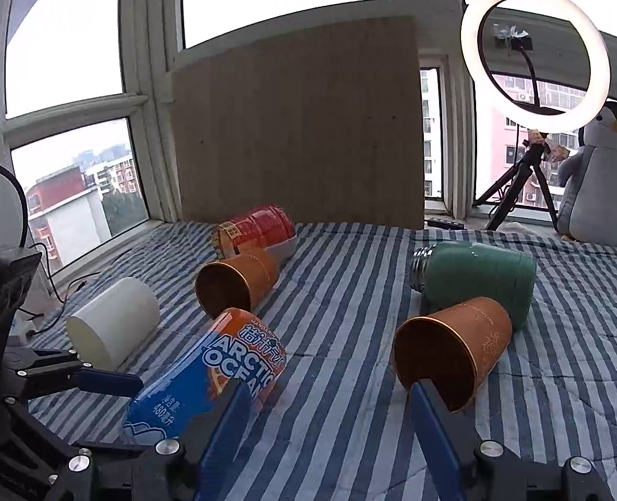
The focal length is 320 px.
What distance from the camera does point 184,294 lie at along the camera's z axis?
1.369 feet

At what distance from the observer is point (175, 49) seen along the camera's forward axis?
26.13 inches

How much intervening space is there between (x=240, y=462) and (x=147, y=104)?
33.91 inches

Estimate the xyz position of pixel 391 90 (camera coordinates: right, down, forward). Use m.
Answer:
(0.138, -0.286, 0.502)

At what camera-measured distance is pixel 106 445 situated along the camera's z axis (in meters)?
0.12

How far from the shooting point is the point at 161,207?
831 mm

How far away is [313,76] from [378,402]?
55.7 cm

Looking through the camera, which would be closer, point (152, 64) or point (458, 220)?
point (458, 220)

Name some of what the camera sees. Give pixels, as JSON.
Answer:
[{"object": "lit ring light", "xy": [535, 57]}]

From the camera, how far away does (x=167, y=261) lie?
530 millimetres

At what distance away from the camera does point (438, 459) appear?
72 mm

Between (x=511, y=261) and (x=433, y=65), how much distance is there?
0.47m

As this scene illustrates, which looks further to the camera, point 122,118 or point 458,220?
point 122,118

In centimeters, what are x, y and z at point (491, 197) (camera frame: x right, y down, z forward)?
(35.9, -11.7, 56.3)

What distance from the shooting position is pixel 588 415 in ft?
0.48

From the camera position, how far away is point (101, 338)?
0.825 feet

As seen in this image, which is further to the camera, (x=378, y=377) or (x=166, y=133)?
(x=166, y=133)

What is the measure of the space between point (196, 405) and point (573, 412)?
0.27 meters
